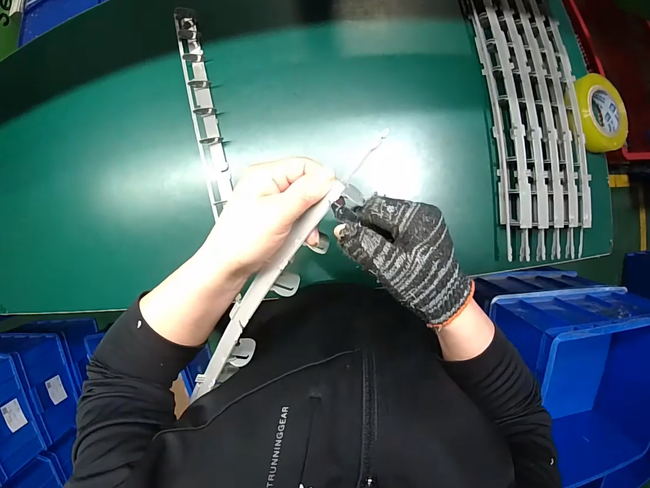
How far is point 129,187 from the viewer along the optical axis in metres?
0.50

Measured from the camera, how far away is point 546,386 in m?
0.52

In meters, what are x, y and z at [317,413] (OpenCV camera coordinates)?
(-0.002, 0.111, 0.215)

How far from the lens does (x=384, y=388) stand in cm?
23.9

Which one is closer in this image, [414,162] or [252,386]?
[252,386]

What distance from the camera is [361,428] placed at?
207 mm

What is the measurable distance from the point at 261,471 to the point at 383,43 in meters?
0.56

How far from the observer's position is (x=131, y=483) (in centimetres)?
15.9

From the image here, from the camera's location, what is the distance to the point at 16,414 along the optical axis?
0.76 meters

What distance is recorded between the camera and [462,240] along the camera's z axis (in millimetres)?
513

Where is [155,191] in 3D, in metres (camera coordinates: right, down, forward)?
(-0.261, -0.083, 0.502)

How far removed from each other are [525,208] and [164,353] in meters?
0.49

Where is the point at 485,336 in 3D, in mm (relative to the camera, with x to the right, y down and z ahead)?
(145, 80, 286)

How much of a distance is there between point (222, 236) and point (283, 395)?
12.4 cm

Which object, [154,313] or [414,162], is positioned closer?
[154,313]

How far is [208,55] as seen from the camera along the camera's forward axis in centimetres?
48.8

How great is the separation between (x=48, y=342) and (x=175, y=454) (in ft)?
4.36

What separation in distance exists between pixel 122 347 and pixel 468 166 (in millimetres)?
511

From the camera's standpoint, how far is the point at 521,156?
450mm

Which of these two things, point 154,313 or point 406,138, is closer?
point 154,313

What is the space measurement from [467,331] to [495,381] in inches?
2.90
